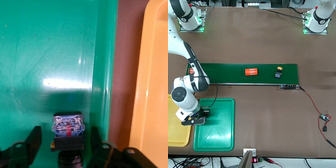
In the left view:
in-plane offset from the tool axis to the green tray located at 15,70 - Left 0.07m, then up 0.08m
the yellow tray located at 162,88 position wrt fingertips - Right 0.13m, then up 0.05m, then forward 0.02m
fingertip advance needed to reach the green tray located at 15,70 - 0.03m
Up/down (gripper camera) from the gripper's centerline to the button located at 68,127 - Up
